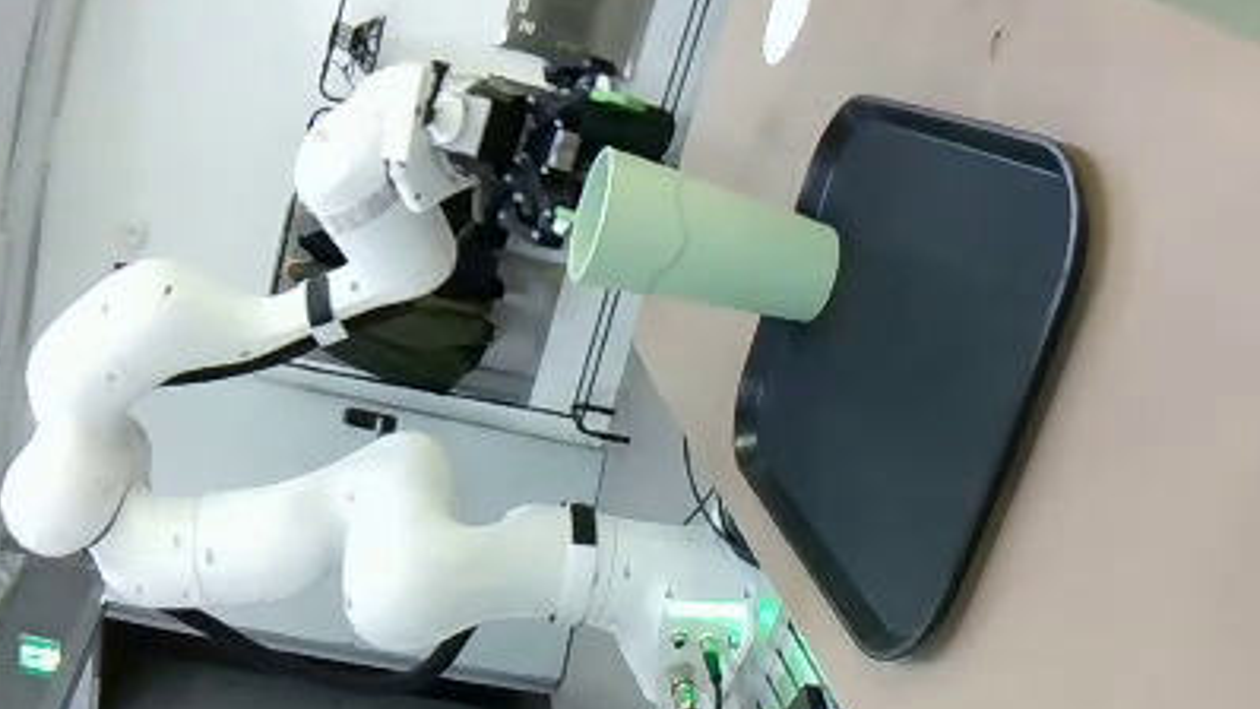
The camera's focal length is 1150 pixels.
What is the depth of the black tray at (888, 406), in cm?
61.8
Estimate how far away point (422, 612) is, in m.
0.98
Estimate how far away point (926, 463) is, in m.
0.57
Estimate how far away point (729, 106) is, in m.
1.02
